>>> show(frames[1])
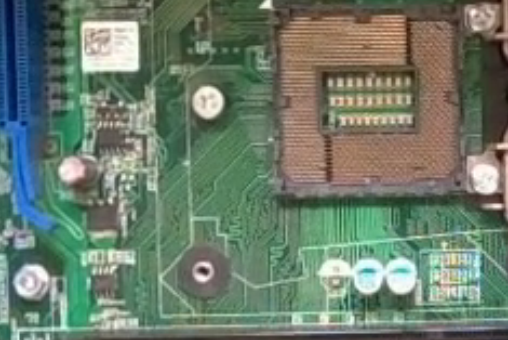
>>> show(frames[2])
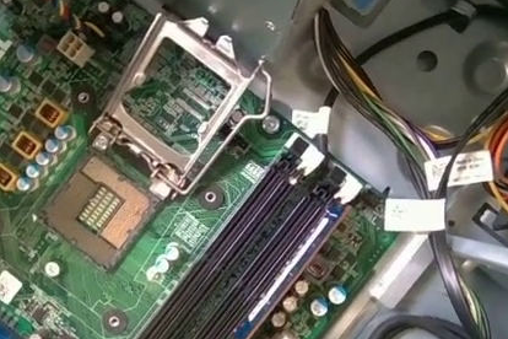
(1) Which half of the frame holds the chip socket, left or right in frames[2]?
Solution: Left
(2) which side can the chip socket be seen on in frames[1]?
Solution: Right
